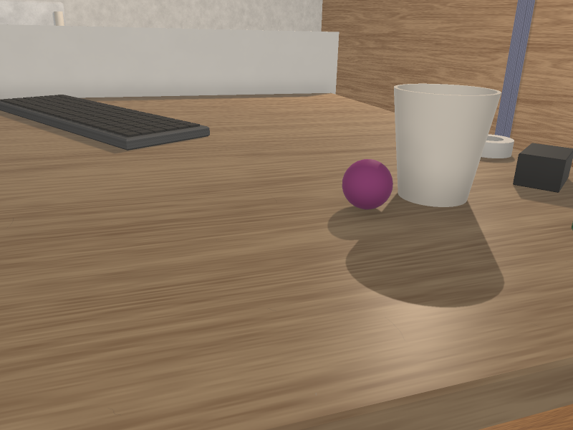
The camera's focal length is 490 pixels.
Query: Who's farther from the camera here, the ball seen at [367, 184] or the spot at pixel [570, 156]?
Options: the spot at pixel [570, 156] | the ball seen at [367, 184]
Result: the spot at pixel [570, 156]
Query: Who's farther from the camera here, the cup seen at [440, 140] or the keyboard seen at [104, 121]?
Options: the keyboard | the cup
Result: the keyboard
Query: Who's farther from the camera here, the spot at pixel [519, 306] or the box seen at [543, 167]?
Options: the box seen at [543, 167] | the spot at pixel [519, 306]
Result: the box seen at [543, 167]
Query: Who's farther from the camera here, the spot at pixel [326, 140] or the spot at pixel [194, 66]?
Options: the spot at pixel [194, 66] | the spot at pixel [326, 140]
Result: the spot at pixel [194, 66]
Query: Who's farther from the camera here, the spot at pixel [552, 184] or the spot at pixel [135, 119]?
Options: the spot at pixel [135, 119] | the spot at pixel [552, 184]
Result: the spot at pixel [135, 119]
